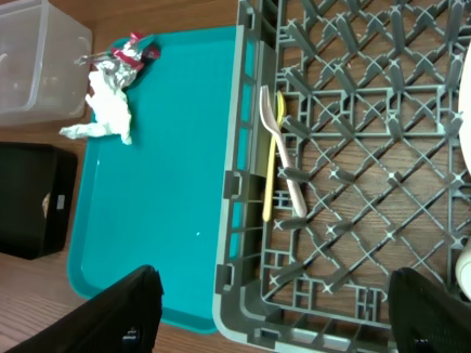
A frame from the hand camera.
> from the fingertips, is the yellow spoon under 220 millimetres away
no
